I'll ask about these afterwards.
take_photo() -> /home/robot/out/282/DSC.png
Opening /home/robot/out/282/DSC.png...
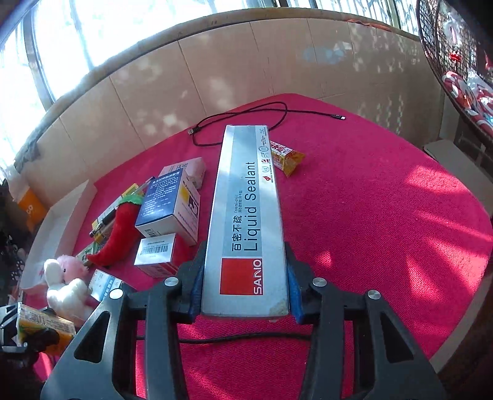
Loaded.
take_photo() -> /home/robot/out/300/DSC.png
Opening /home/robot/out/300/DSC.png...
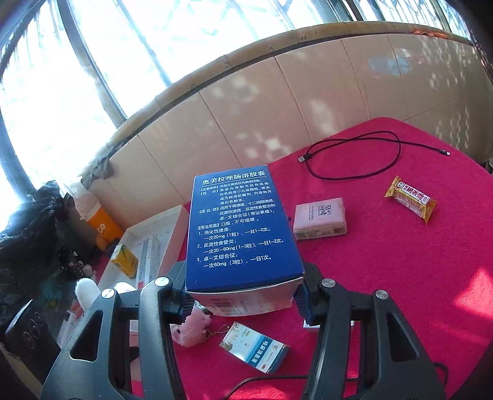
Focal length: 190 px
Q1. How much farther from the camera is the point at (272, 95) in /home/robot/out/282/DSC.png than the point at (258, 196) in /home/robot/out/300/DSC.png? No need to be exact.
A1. 39 centimetres

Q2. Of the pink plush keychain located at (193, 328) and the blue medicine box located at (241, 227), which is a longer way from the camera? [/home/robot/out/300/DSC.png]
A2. the pink plush keychain

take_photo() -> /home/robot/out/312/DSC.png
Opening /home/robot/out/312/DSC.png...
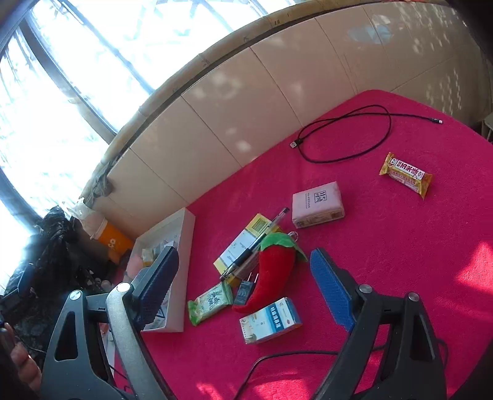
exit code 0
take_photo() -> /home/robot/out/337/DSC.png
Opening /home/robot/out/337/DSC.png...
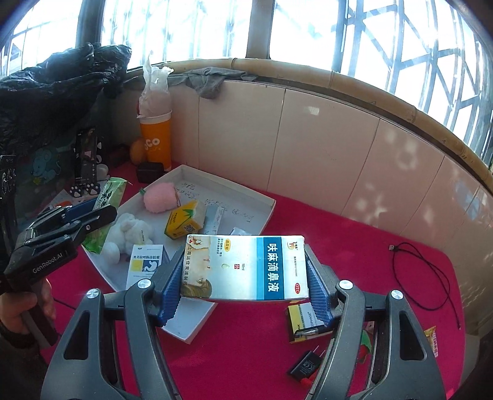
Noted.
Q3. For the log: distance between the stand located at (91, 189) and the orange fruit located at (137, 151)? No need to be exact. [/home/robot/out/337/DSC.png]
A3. approx. 17 centimetres

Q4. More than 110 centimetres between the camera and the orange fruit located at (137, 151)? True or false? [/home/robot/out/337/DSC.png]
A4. false

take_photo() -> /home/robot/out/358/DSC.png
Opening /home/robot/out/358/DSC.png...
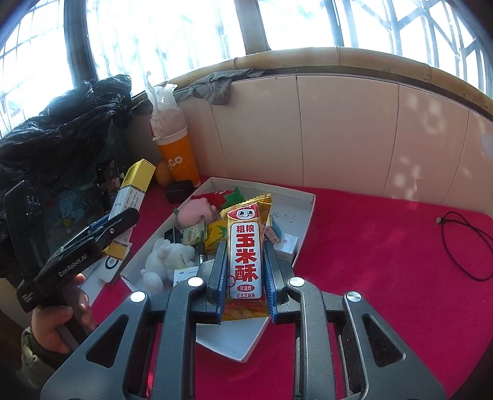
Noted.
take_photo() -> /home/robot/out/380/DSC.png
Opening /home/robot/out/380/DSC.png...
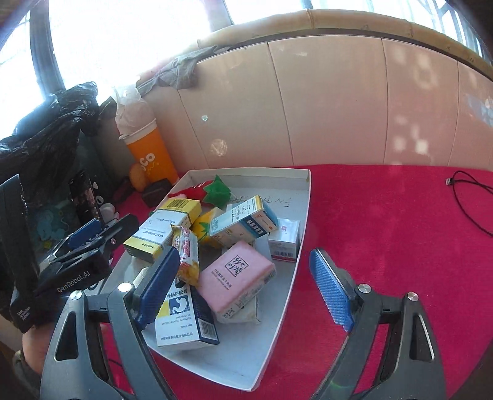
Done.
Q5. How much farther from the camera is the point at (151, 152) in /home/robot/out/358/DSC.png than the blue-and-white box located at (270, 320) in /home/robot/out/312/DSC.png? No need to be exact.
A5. 38 centimetres

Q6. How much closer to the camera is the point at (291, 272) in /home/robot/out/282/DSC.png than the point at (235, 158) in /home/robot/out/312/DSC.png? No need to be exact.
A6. 41 centimetres

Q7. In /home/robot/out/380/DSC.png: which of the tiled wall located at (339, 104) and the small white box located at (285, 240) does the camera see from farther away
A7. the tiled wall

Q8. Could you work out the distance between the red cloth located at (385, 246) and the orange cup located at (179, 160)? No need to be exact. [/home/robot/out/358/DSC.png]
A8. approx. 47 centimetres

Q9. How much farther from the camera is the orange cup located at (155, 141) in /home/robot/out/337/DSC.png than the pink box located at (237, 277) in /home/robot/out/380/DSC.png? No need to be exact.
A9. 24 centimetres

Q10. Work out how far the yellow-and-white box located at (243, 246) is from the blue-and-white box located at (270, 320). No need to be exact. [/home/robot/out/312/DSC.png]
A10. approx. 13 centimetres

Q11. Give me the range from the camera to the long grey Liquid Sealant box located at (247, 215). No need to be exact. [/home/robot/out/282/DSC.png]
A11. approx. 11 centimetres

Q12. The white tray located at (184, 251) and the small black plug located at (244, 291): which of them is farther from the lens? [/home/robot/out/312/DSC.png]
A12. the white tray

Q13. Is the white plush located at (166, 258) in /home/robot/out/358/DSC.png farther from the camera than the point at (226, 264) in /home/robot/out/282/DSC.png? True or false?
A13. true

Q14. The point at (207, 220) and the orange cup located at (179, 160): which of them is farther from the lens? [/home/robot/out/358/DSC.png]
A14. the orange cup located at (179, 160)

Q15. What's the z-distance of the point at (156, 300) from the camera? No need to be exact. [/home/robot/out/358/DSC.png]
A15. approx. 7 centimetres

